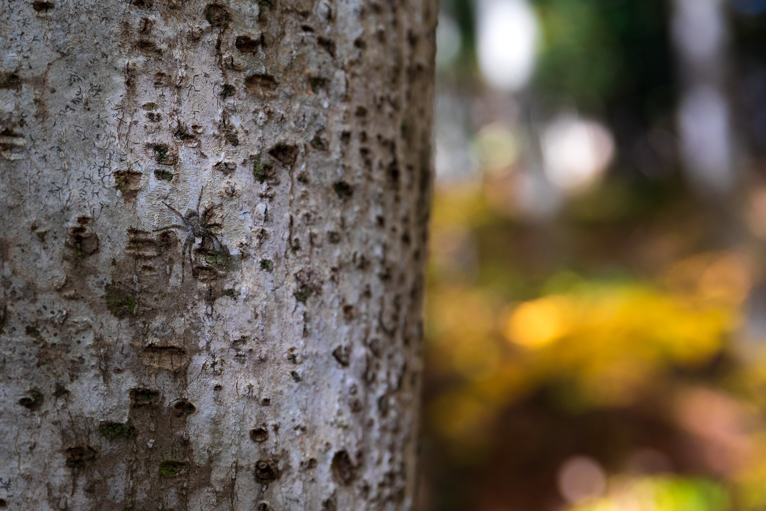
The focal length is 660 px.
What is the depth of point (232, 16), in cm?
27.2
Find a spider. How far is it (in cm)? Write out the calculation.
Pixel: (194, 231)
Edges: (192, 273), (199, 191)
Size in pixels = √((199 - 192)² + (273 - 191)²) = 82 px
Physical size ≈ 3.4 cm
Distance = focal length × physical size / size in pixels = 660 × 3.4 / 82 = 27.4 cm
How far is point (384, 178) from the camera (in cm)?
31.4
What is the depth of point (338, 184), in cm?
29.4
